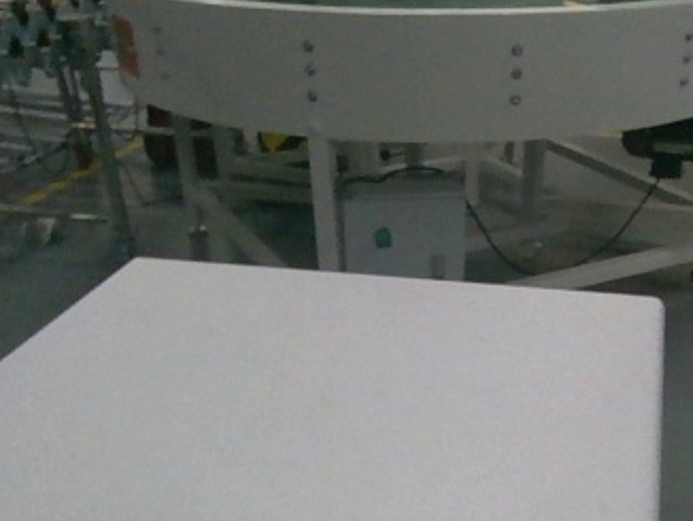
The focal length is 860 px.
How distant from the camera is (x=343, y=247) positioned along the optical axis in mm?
1849

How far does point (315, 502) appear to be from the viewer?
502 millimetres

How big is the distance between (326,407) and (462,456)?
0.363ft

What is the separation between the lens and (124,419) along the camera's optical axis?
605mm

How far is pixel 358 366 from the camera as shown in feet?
2.110

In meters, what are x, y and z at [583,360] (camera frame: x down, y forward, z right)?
(0.074, 0.625, 0.176)

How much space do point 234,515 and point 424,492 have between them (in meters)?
0.110

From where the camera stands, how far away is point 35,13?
7.597 ft

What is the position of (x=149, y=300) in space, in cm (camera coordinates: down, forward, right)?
(3.7, 77.8, -16.8)

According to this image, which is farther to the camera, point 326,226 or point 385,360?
point 326,226

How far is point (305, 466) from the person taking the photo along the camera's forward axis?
53.7 cm

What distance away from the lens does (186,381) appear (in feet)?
2.115

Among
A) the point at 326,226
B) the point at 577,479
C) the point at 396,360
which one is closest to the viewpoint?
the point at 577,479

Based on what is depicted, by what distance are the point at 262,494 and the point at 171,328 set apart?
0.245m

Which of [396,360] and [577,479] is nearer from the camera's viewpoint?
[577,479]

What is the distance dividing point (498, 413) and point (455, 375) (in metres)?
0.058

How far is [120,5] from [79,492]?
1.645 metres

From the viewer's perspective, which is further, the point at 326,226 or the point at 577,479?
the point at 326,226

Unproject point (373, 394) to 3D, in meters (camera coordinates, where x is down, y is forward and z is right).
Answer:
(0.095, 0.606, 0.019)

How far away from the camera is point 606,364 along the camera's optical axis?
0.616 metres

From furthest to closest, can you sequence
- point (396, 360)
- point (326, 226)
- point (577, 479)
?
point (326, 226) → point (396, 360) → point (577, 479)

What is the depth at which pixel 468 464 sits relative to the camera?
0.523m

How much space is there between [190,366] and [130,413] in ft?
0.216
